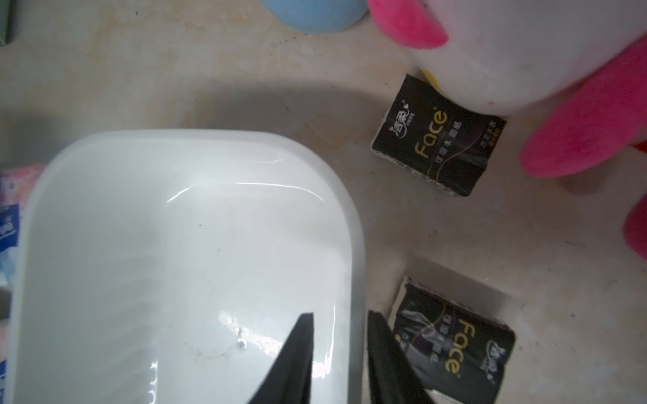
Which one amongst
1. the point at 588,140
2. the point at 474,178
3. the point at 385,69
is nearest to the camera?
the point at 588,140

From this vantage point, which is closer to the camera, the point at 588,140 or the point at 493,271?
the point at 588,140

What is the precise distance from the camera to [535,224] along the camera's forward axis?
14.2 centimetres

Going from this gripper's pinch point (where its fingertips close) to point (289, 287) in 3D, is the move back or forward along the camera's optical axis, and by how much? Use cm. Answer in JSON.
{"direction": "forward", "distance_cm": 6.1}

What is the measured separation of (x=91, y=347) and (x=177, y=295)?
0.146 ft

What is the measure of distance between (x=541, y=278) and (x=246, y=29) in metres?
0.255

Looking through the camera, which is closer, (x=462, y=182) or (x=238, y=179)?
(x=462, y=182)

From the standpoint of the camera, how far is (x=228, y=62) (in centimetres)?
16.9

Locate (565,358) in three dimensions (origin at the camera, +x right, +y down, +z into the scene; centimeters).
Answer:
(14.3, 9.1, 13.8)

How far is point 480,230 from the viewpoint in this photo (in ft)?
0.478

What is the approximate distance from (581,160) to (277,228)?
0.156 m

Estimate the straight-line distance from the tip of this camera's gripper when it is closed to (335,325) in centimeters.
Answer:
6.4

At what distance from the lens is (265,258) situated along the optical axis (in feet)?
0.517

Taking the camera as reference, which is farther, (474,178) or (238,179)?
(238,179)

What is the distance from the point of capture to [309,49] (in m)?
0.162

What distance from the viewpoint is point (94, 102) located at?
0.180m

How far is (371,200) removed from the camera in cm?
15.4

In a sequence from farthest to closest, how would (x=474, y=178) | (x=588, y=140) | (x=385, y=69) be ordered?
(x=385, y=69) > (x=474, y=178) > (x=588, y=140)

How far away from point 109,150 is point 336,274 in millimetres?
136

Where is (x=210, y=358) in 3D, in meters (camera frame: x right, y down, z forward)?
(-0.084, 0.105, 0.159)

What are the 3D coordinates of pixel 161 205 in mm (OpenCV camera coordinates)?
(-117, 4, 156)

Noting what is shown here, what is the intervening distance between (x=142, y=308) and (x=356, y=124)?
0.608 feet

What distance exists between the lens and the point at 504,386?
0.462 ft

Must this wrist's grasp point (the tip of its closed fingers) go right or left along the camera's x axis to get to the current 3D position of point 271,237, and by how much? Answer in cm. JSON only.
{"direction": "left", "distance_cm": 4.2}

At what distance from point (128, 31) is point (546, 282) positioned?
34.3 centimetres

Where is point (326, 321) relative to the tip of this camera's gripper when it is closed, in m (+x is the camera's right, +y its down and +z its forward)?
(-0.003, 0.027, 0.058)

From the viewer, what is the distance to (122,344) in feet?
0.470
